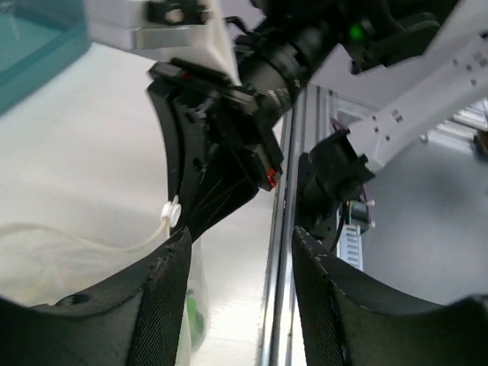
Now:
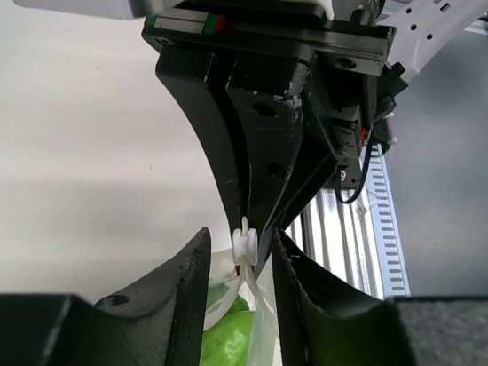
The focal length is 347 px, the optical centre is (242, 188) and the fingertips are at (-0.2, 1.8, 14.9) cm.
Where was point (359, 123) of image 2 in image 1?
[265, 161]
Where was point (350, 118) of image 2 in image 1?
[251, 150]
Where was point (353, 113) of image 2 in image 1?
[254, 148]
